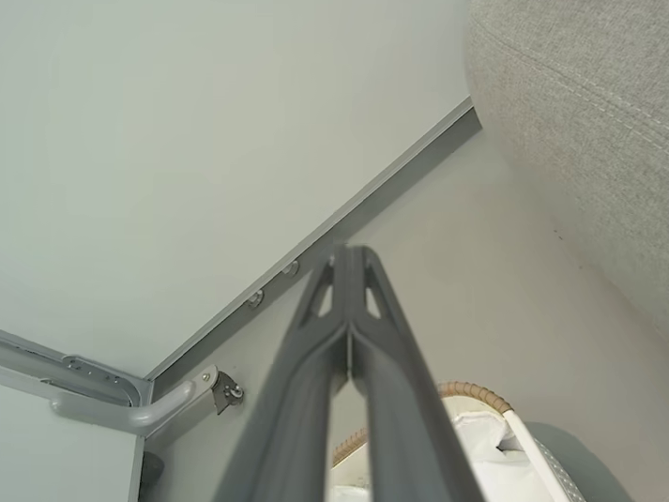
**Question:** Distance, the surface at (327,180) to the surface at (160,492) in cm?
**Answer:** 62.8

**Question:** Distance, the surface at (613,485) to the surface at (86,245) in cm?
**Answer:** 72.5

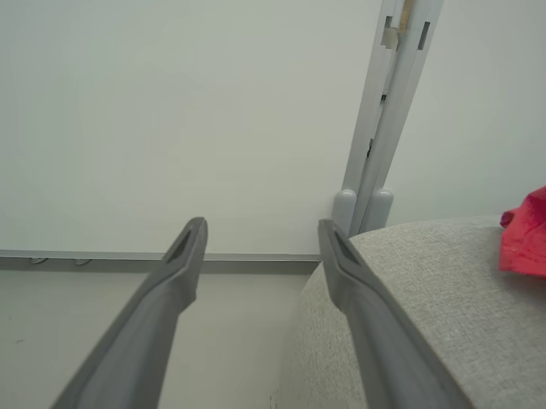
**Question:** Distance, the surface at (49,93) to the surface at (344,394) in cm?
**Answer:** 49.4

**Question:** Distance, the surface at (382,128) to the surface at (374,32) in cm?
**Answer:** 13.7

